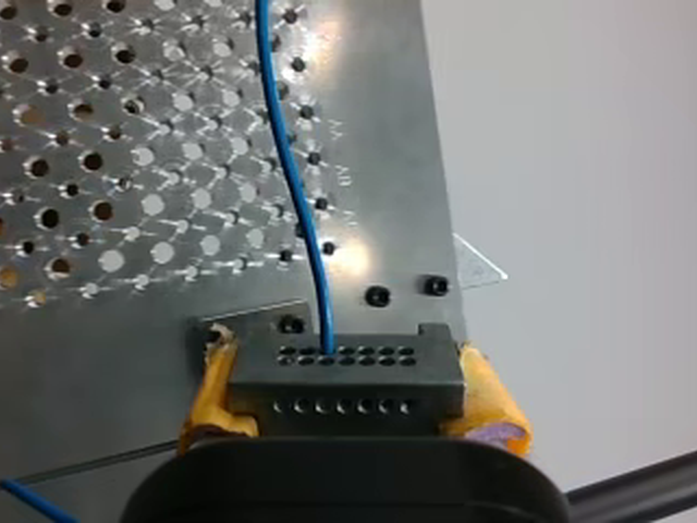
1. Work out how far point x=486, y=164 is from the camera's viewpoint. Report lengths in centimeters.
Somewhere near 33.7 cm.
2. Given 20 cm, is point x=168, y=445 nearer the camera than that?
Nope
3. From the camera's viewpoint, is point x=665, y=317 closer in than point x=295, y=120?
Nope
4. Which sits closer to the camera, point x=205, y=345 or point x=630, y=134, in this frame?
Looks like point x=205, y=345.
